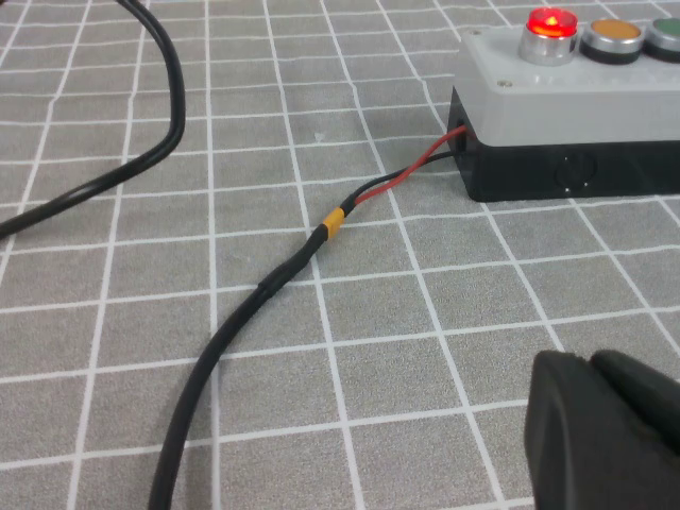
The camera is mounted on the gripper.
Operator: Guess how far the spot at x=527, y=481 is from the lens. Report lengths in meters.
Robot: 0.228 meters
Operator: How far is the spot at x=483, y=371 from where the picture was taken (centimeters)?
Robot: 26.5 centimeters
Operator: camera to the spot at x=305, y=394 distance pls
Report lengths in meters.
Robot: 0.256 meters
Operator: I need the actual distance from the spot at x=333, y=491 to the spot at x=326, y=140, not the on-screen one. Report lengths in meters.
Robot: 0.230 meters
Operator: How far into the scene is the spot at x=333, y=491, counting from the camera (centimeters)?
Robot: 22.6 centimeters
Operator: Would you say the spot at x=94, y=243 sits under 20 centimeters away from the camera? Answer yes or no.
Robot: no
